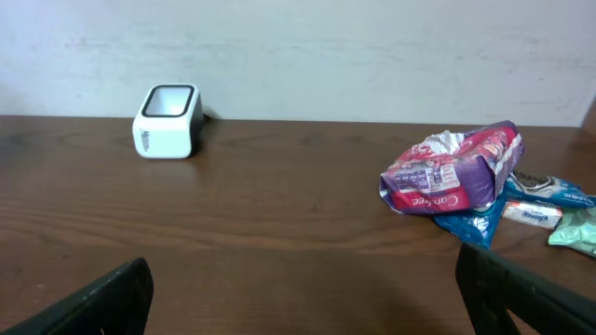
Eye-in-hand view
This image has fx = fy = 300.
Find the depth of the spot at (527, 75). No need to be exact. Tell me briefly.
22 in from the camera.
What's the distance to the blue wrapper near (480, 223) from the camera position? No need to be exact. Tell me briefly.
Somewhere near 13 in.
In three-dimensional space, how far apart are the pale green packet near (577, 228) and the blue wrapper near (480, 223)? No need to be exact. Answer in a sentence.
I'd say 4 in.
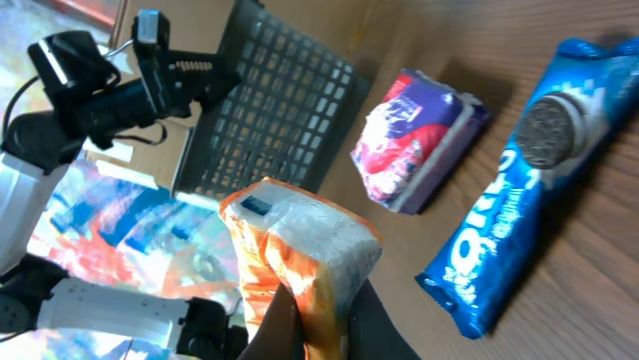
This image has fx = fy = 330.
Find the depth of the packet near (301, 245). No need to be exact. Tell me briefly.
3 in from the camera.
What's the distance to the spot at (161, 168) from the camera position? No need to be exact. Tell me briefly.
Somewhere near 40 in.
In three-dimensional space, how far apart are the spot at (87, 317) and the packet near (301, 245)? No need to be exact. Answer in a sentence.
I'd say 22 in.
